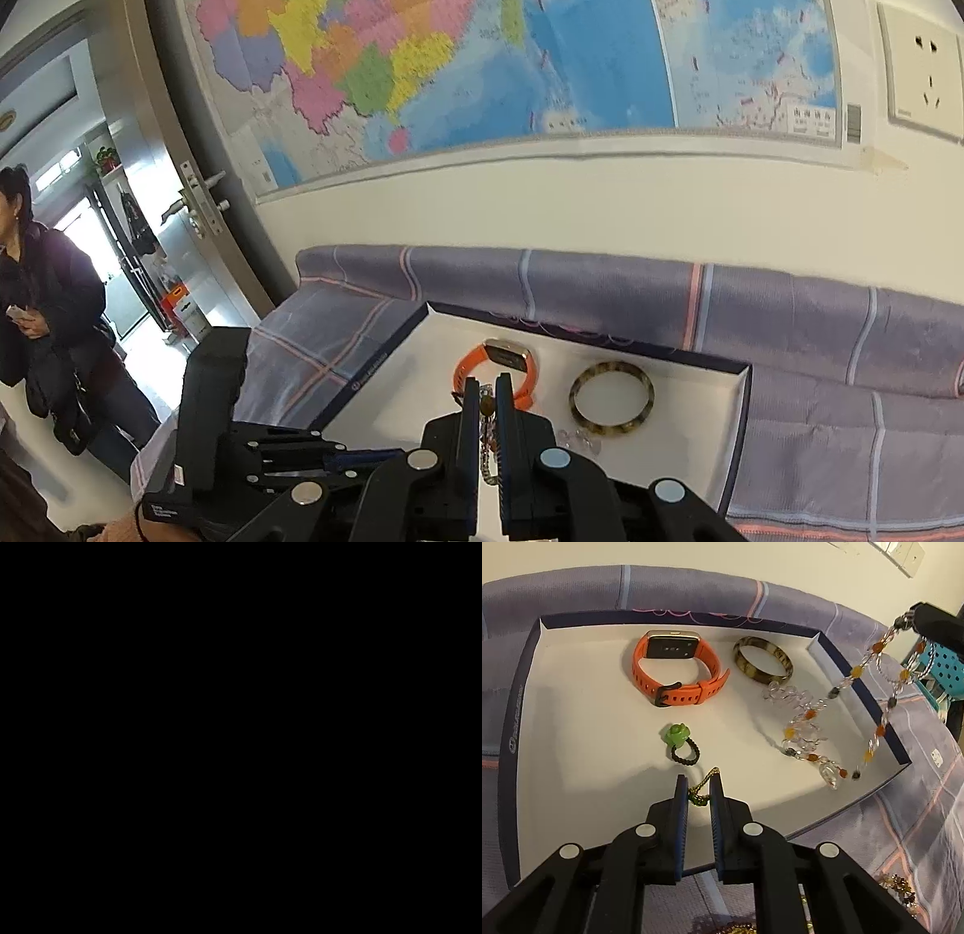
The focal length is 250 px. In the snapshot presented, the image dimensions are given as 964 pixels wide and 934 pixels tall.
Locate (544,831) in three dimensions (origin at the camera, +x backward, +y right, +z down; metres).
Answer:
(-0.095, -0.088, 0.050)

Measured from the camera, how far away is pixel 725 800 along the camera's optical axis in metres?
0.100

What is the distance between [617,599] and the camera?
8.09 inches

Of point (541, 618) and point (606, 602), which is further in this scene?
point (606, 602)

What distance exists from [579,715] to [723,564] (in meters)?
0.237

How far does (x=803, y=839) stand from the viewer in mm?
146

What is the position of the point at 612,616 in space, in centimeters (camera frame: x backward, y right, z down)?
(-16.6, -8.6, -9.6)

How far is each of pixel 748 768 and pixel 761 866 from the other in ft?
0.317

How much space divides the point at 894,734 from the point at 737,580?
0.245 m

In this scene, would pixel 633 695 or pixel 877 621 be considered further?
pixel 877 621

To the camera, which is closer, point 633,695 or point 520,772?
point 520,772

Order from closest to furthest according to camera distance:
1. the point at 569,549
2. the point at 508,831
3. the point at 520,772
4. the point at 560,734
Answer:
the point at 508,831, the point at 520,772, the point at 560,734, the point at 569,549

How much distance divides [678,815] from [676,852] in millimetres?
18

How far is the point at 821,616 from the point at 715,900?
395 mm

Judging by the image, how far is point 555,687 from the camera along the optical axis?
140 mm

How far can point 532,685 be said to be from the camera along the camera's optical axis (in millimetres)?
126

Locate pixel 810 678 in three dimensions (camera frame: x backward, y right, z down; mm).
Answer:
(-248, 93, -61)

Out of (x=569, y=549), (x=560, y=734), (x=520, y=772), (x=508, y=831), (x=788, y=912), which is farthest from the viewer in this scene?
(x=569, y=549)

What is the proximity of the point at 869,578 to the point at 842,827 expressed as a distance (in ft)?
1.443

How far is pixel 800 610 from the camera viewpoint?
0.317 m

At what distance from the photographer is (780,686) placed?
0.216 meters

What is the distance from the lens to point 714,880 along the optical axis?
0.118 m

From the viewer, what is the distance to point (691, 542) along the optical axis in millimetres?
205
